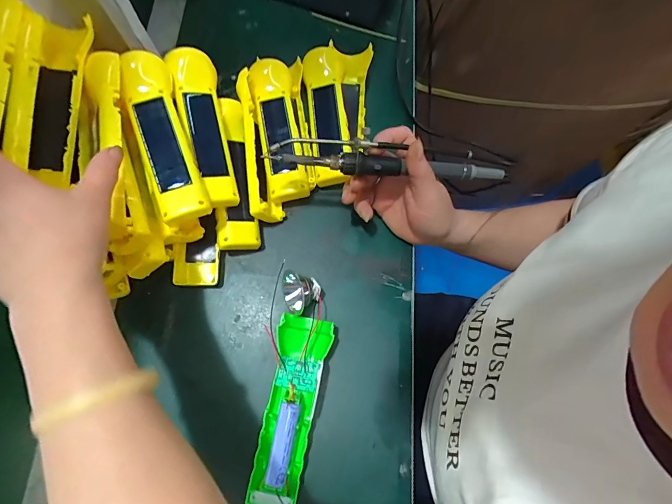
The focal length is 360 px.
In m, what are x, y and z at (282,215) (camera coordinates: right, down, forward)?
(-0.057, -0.040, 0.386)

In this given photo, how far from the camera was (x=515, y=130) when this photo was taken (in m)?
0.832

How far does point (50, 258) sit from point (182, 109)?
0.682 feet

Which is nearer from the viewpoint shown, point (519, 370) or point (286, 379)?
point (519, 370)

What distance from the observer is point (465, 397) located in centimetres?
26.2

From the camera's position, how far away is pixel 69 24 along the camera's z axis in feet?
1.097

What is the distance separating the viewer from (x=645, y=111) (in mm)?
794

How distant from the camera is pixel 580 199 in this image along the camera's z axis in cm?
34.2

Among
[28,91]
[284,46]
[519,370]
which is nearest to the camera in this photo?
[519,370]

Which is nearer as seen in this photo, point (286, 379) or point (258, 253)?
point (286, 379)

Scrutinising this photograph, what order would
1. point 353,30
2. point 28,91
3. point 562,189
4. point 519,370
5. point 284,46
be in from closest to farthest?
1. point 519,370
2. point 28,91
3. point 353,30
4. point 284,46
5. point 562,189

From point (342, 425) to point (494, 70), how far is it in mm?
695

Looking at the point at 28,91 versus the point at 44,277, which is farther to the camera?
the point at 28,91

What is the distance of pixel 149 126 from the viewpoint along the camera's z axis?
0.331 metres

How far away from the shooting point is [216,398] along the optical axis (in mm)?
345

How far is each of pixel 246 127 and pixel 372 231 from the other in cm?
17.5

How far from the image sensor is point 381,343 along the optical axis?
36.2cm

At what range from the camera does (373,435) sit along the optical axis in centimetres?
34.1

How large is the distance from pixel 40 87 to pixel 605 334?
18.42 inches

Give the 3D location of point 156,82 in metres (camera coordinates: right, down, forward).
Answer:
(-0.174, -0.165, 0.350)

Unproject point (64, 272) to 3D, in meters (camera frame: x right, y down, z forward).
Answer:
(-0.156, 0.012, 0.208)

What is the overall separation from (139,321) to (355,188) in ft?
0.832

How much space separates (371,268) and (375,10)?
367 mm
